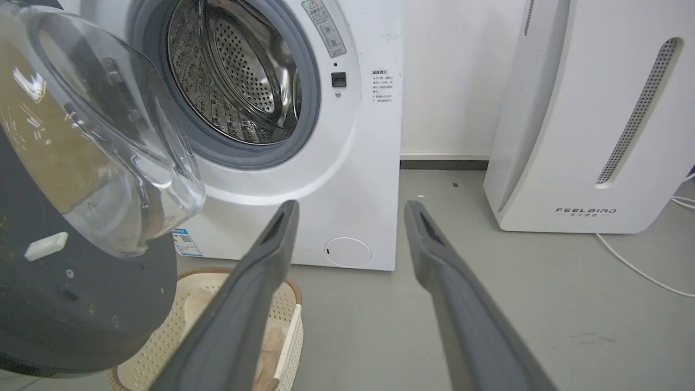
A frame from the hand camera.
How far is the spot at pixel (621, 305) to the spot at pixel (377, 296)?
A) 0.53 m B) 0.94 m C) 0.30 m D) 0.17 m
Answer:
A)
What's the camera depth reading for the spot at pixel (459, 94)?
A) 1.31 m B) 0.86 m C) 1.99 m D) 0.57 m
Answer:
B)
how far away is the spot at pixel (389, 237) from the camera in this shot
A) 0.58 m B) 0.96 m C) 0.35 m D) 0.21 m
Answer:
A)
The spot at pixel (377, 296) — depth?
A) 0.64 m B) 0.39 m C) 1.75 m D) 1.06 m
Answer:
A)
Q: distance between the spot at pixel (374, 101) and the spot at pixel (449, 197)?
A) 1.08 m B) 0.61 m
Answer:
B)
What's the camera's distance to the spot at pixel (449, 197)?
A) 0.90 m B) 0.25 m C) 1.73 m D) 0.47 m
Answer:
A)
